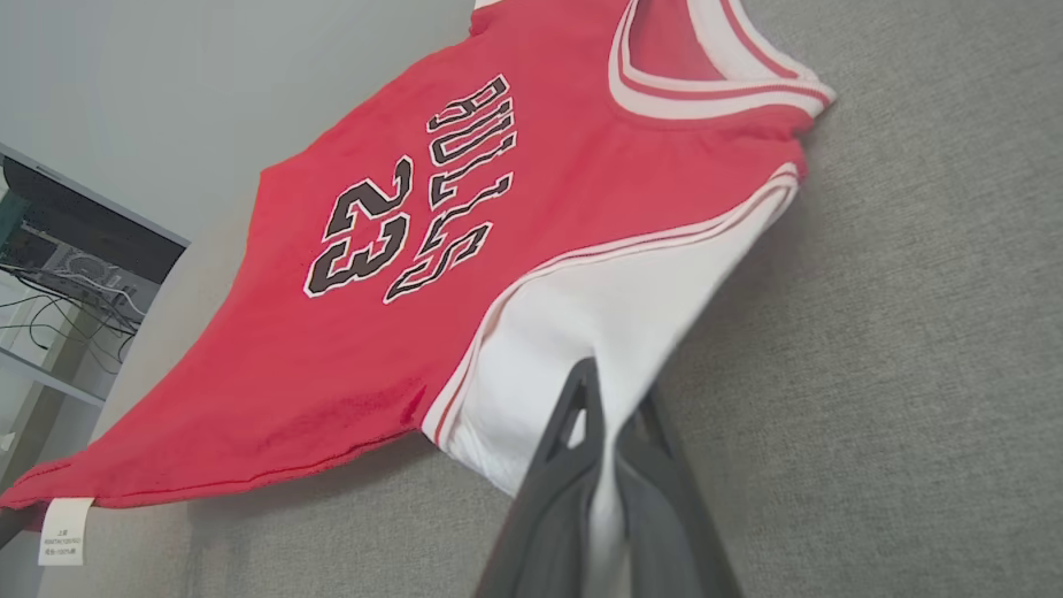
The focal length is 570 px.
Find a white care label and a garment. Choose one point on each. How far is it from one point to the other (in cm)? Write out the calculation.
White care label: at (63, 530), depth ≈ 25.6 cm
Garment: at (507, 228), depth ≈ 26.7 cm
Difference across the image ≈ 25.1 cm
Depth difference = 26.7 - 25.6 = 1.1 cm
Total distance = √(difference across the image² + depth difference²) = √(25.1² + 1.1²) = 25.1 cm
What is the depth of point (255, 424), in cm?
26.3
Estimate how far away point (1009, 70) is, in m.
0.178
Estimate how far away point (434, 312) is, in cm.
26.5
